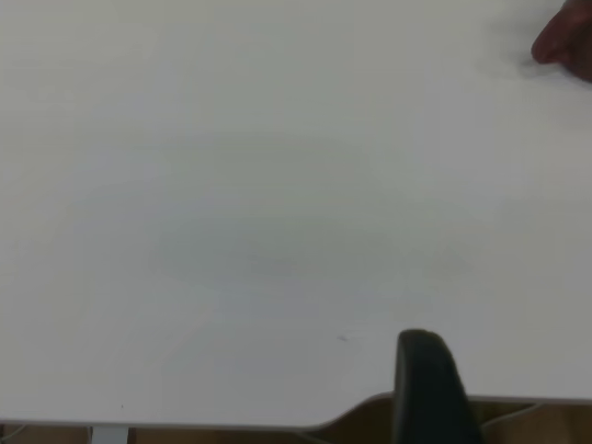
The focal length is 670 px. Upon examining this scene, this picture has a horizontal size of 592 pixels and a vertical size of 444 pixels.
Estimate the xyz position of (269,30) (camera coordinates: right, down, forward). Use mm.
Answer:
(-24, -171, 601)

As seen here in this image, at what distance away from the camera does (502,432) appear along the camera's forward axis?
121.2cm

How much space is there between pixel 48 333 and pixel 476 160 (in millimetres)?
356

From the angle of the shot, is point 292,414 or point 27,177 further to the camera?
point 27,177

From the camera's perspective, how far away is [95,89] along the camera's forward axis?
22.00 inches

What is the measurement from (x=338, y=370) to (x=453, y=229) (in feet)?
0.480

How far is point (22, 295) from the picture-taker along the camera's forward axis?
0.477 m

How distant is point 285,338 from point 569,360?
0.204 meters

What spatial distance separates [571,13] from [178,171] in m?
0.339

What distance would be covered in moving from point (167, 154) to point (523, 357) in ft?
1.018

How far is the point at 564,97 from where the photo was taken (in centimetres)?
59.2

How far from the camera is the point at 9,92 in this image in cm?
55.1

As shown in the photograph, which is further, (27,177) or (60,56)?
(60,56)

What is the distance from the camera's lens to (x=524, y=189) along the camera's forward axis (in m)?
0.547

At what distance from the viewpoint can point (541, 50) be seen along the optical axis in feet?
1.914

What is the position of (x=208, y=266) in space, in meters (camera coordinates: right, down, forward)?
(-0.065, 0.033, 0.497)

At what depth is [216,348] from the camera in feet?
1.544

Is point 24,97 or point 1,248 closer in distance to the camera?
point 1,248

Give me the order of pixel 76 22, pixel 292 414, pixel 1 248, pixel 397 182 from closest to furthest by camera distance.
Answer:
pixel 292 414 < pixel 1 248 < pixel 397 182 < pixel 76 22

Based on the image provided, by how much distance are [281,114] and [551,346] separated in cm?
27.7

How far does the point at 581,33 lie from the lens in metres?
0.560

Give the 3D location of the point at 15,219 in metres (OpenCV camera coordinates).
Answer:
(-0.208, -0.002, 0.502)

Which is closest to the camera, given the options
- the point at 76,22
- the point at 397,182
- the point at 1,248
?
the point at 1,248
